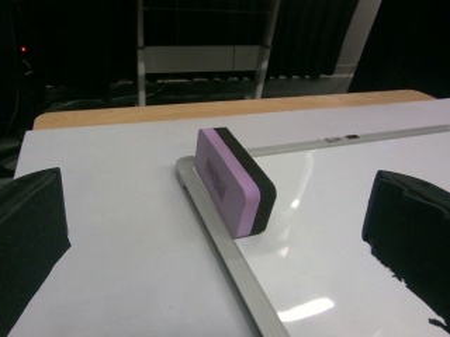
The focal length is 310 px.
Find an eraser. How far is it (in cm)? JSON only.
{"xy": [238, 184], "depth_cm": 23.5}
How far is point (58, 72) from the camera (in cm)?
188.0
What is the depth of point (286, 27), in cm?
222.4
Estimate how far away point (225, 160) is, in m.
0.257
